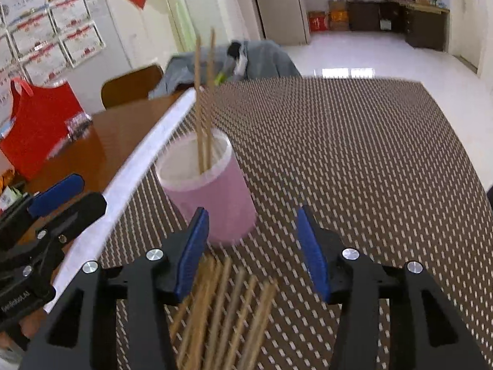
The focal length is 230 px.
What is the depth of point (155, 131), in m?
0.52
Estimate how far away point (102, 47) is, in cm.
102.1
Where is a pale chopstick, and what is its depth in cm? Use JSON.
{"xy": [254, 339], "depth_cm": 16.6}
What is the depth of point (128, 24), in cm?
127.4
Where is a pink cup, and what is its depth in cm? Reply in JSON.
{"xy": [219, 190], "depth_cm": 20.2}
